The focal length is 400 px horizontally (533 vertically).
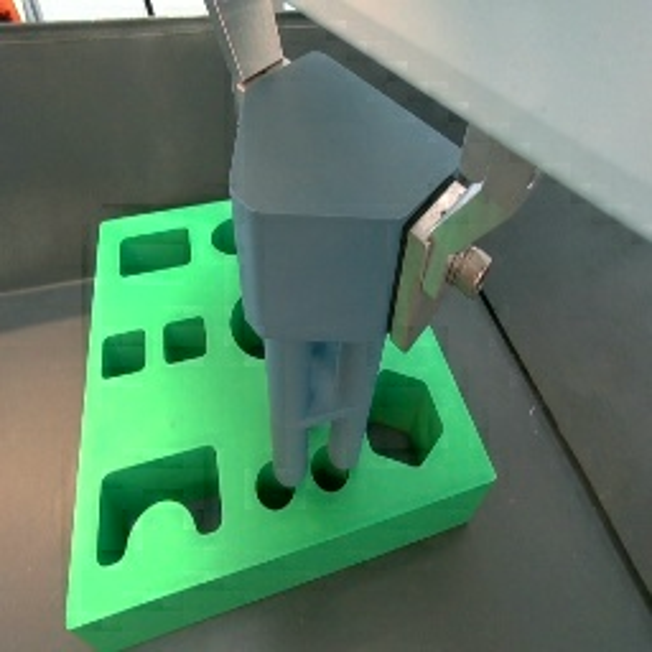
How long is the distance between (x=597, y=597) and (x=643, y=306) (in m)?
0.153

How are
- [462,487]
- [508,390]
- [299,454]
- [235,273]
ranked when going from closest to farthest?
[299,454]
[462,487]
[235,273]
[508,390]

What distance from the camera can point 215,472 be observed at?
245 mm

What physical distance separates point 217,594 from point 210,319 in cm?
13.1

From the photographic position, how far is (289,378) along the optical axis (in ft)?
0.516

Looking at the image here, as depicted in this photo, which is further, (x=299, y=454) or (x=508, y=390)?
(x=508, y=390)

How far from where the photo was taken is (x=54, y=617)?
0.225 metres

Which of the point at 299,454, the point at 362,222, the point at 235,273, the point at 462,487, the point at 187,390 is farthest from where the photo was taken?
the point at 235,273

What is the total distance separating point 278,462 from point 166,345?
0.120 metres

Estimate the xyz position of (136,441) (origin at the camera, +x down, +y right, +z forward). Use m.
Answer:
(0.050, -0.105, 0.228)

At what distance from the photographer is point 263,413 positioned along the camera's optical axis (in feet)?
0.794

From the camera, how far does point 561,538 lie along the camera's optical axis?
0.867ft

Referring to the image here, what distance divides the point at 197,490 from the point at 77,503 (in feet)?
0.216

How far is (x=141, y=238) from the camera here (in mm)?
321

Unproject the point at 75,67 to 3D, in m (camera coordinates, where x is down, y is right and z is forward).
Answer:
(-0.144, -0.181, 0.293)

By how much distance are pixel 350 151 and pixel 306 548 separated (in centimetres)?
15.4

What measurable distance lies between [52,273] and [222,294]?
178 mm

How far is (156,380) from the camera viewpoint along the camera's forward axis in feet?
0.818

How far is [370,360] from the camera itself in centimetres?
16.3

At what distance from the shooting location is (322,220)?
10.9 centimetres

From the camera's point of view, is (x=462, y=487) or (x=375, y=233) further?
(x=462, y=487)

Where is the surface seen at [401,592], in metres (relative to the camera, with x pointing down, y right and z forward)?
(0.123, 0.051, 0.243)

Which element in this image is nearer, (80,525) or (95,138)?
(80,525)
